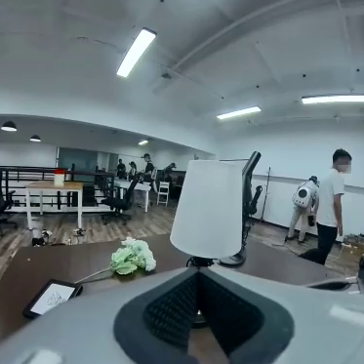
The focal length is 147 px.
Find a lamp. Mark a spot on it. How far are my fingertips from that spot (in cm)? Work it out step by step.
Where the fingertips would meet: at (205, 262), depth: about 11.0 cm
Lamp: at (209, 206), depth: about 25.1 cm
Ahead = object depth - fingertip depth = 25.1 - 11.0 = 14.1 cm
Right of the fingertips: about 1.5 cm
Down from the fingertips: about -3.4 cm
Straight-line distance = sqrt(ahead^2 + right^2 + down^2) = sqrt(14.1^2 + 1.5^2 + (-3.4)^2) = 14.6 cm
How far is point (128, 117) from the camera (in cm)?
336.1
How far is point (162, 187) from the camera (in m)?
5.153
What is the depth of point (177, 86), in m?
3.117
